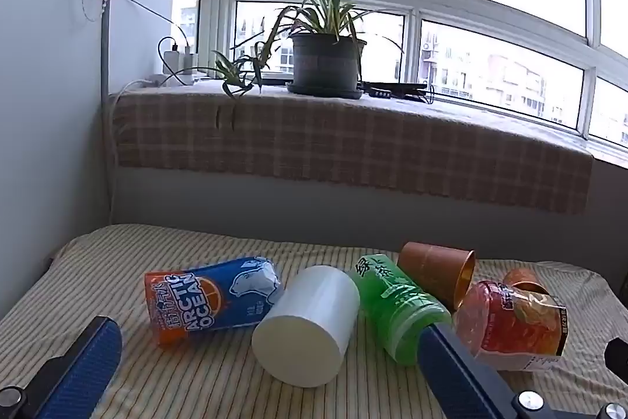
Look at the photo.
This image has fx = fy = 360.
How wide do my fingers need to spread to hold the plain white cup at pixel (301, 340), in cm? 6.3 cm
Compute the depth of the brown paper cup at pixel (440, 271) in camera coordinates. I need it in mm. 359 mm
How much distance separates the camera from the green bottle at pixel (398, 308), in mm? 286 mm
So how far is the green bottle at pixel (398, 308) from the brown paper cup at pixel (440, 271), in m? 0.109 m
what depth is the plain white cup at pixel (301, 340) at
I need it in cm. 25.5 cm
